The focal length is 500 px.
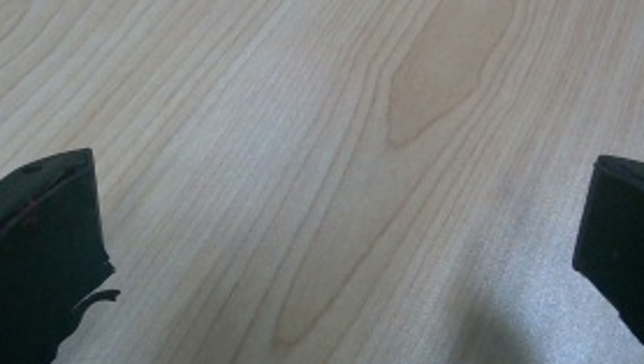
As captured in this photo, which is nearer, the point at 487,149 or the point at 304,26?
the point at 487,149

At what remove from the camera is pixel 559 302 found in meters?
0.12

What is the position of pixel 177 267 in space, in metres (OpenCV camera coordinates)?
(-0.035, 0.020, 0.119)

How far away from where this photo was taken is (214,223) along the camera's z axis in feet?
0.41

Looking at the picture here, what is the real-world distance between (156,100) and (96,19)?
4.3 centimetres

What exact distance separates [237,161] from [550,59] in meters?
0.10

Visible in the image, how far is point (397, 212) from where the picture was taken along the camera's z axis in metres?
0.13

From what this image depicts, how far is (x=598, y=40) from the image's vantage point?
0.508 feet

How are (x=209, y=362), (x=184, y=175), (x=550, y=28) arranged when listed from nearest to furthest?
(x=209, y=362) → (x=184, y=175) → (x=550, y=28)

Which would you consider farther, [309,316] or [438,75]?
[438,75]

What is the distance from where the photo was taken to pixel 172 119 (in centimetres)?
14.0

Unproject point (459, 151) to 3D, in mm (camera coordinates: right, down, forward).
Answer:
(36, -8, 136)

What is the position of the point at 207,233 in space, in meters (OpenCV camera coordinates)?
(-0.028, 0.013, 0.124)

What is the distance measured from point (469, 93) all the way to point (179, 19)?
0.09m

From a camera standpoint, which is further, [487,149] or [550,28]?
[550,28]

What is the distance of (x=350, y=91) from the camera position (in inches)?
5.71

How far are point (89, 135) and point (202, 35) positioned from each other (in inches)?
1.85

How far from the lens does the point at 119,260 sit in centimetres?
12.0

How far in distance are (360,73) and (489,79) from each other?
37 mm

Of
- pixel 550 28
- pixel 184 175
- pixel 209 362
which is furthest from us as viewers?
pixel 550 28

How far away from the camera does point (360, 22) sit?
0.519ft

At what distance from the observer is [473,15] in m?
0.16

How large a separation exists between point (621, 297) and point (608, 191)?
18 millimetres
